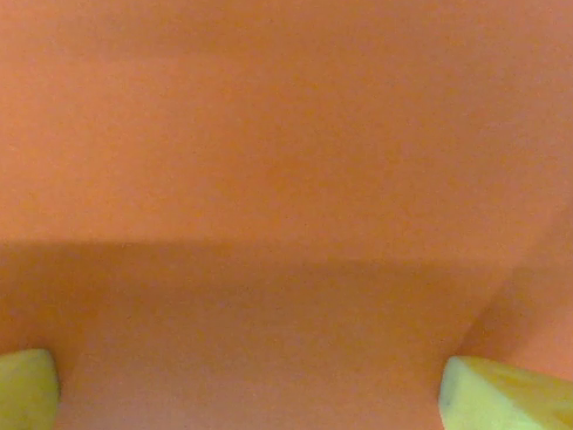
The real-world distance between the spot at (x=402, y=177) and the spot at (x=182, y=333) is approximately 5.1 centimeters.
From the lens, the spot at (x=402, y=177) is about 8.2 centimeters away.
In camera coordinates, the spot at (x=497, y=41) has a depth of 7.6 centimeters.
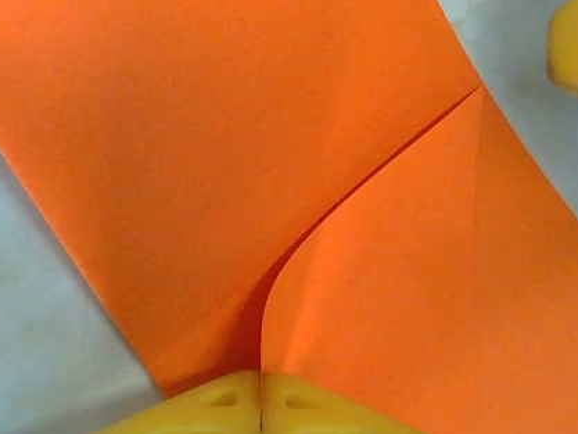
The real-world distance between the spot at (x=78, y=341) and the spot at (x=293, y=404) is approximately 3.4 centimeters.
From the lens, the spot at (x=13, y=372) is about 7.7 centimeters away.
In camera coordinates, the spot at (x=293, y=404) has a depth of 8.3 centimeters.
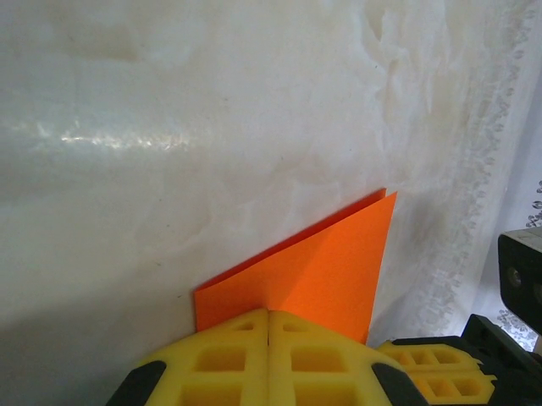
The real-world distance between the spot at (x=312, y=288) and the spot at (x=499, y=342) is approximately 12.8 centimeters.
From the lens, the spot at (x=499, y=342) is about 17.1 centimeters away.
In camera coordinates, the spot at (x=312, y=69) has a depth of 8.6 centimeters.
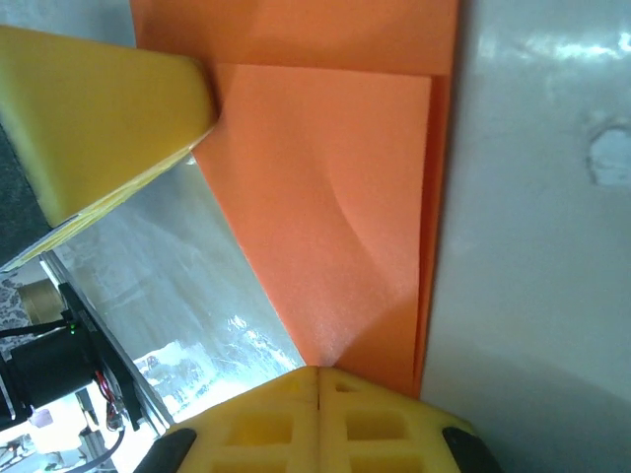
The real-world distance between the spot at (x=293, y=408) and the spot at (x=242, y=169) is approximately 5.2 centimeters.
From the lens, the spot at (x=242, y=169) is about 8.8 centimeters away.
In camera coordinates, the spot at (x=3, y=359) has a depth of 34.1 centimeters.
